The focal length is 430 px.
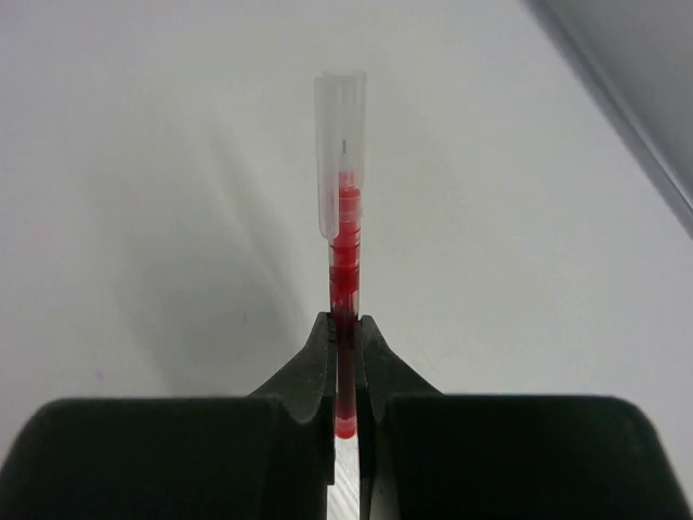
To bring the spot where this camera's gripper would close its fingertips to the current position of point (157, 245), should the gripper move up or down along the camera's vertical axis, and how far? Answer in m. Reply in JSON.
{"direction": "up", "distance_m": 0.035}

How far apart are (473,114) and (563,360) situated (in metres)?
0.21

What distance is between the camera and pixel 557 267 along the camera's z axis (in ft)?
1.08

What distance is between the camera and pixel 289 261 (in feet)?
0.95

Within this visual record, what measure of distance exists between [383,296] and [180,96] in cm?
20.5

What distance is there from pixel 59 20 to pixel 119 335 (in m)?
0.23

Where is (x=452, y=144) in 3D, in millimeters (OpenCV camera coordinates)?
(80, -94, 339)

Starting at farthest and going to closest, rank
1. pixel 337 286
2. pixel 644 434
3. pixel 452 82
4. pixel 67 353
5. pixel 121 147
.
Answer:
pixel 452 82
pixel 121 147
pixel 67 353
pixel 337 286
pixel 644 434

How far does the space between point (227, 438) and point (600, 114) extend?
0.45 metres

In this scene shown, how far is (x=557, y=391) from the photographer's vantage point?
0.995 feet

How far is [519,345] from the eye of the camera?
12.07 inches

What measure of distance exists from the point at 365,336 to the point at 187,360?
0.18 metres

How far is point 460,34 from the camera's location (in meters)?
0.37

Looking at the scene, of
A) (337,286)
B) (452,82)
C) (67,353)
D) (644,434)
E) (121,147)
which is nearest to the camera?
(644,434)

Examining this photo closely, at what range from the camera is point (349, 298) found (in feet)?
0.44

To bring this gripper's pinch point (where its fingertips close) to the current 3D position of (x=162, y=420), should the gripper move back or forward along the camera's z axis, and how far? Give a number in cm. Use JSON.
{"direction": "back", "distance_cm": 11.5}

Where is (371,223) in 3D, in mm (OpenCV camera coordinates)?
(14, -28, 309)

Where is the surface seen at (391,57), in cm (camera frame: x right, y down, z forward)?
(3.3, -16.9, 34.9)

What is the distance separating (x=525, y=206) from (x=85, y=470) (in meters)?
0.35

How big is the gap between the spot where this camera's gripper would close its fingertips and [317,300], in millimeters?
141

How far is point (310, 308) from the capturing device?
11.24 inches

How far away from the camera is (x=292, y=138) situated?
0.31 m

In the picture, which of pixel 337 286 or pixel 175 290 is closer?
pixel 337 286

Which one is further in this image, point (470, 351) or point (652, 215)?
point (652, 215)

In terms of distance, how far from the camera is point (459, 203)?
0.33 meters

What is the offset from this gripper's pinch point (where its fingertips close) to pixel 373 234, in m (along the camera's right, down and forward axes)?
(0.017, -0.044, 0.159)

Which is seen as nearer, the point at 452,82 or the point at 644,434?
the point at 644,434
